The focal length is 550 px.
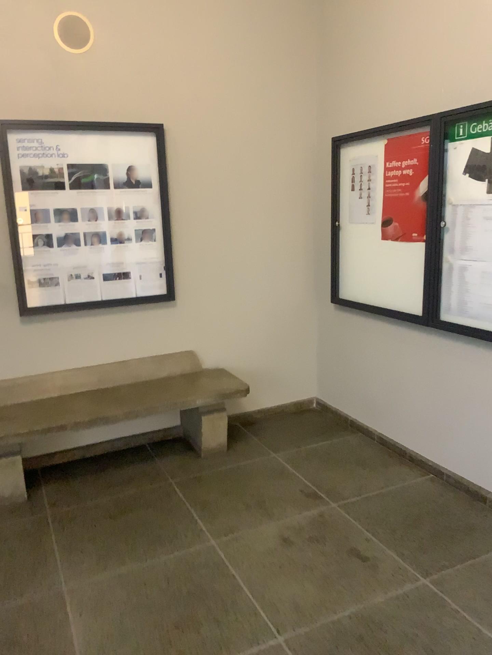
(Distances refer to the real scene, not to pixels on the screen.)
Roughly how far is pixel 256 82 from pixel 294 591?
309 cm

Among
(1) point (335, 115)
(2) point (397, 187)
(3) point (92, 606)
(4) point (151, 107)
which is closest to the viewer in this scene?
(3) point (92, 606)

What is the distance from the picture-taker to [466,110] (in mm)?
2701

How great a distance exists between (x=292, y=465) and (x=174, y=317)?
1.26m

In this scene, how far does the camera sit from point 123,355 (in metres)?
3.65

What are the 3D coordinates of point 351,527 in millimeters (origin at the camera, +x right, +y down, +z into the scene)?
(518, 1011, 2670)

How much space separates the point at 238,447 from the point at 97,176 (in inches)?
76.9

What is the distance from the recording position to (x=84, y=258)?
11.2 ft

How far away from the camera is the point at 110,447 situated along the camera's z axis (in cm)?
363

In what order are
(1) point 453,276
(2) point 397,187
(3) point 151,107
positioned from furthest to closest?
(3) point 151,107
(2) point 397,187
(1) point 453,276

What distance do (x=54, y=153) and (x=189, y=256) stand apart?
105 cm

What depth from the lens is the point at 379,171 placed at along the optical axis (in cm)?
333

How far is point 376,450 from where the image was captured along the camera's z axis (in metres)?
3.48

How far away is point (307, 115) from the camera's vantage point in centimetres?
390

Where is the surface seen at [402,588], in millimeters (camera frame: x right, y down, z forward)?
(643, 1097, 2234)

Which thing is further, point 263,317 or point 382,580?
point 263,317

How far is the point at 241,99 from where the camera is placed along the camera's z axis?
3676 mm

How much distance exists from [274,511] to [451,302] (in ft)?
4.80

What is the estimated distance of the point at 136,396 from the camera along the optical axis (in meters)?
3.37

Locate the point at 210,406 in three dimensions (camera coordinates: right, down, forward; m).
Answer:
(-0.22, 0.55, 3.44)

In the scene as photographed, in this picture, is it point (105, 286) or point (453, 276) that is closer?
point (453, 276)

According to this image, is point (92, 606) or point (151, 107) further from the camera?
point (151, 107)

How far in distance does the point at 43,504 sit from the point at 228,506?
1.03 meters
